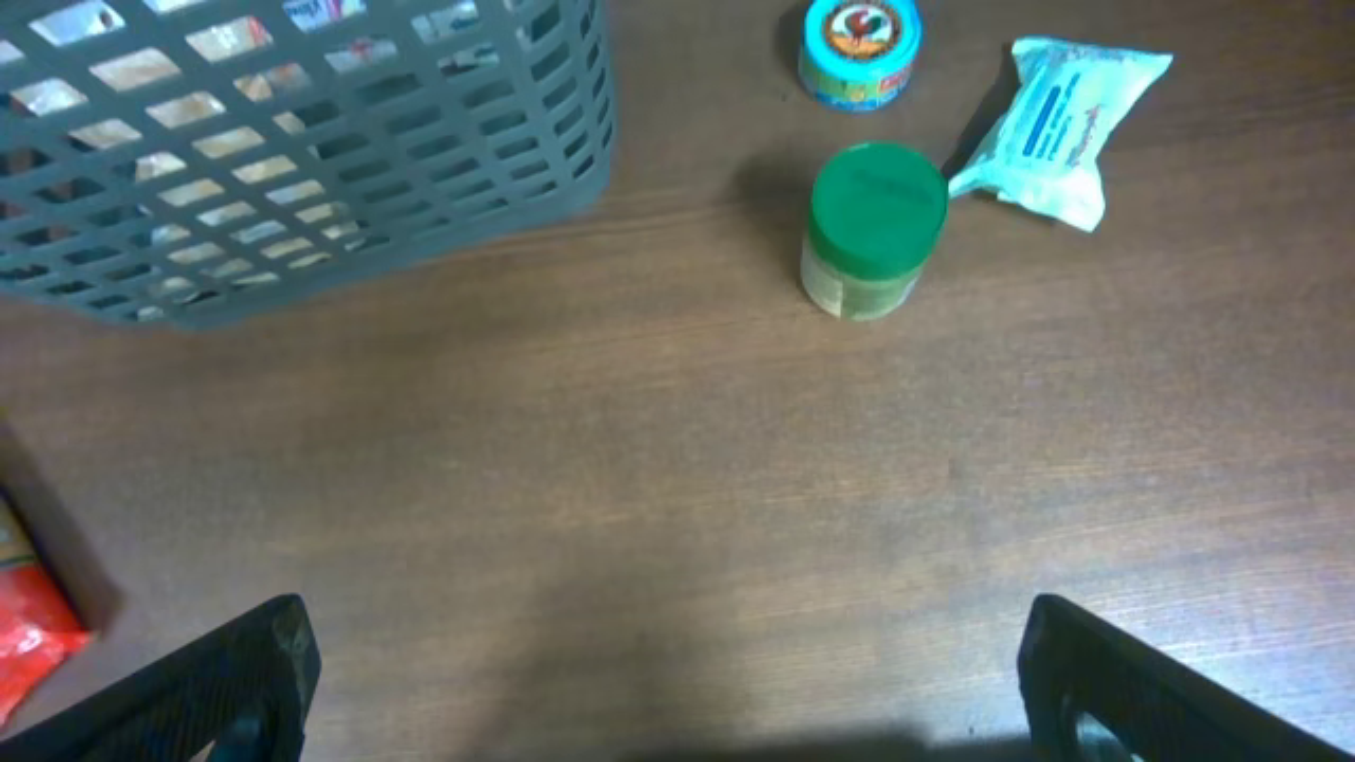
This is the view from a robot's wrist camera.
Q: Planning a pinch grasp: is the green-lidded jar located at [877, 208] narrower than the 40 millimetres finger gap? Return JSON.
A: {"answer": false}
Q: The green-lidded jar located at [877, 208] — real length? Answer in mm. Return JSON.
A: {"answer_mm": 96}
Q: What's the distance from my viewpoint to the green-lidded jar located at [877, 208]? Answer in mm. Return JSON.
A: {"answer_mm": 335}
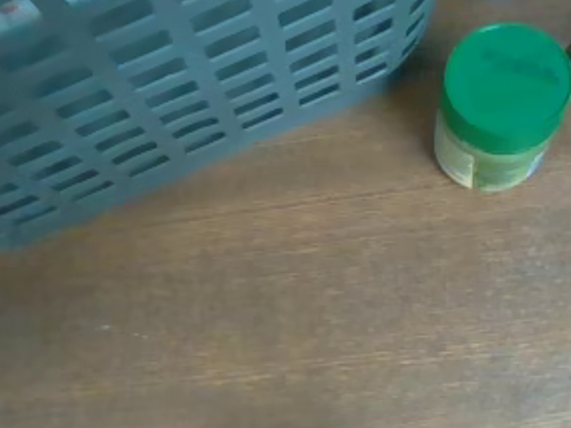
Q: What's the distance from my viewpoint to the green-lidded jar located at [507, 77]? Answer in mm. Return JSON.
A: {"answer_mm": 338}
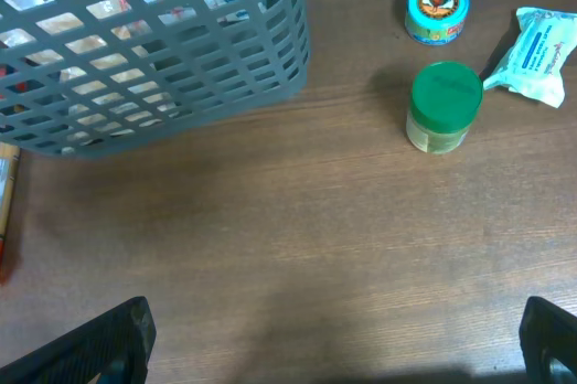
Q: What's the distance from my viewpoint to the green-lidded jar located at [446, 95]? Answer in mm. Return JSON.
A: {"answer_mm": 335}
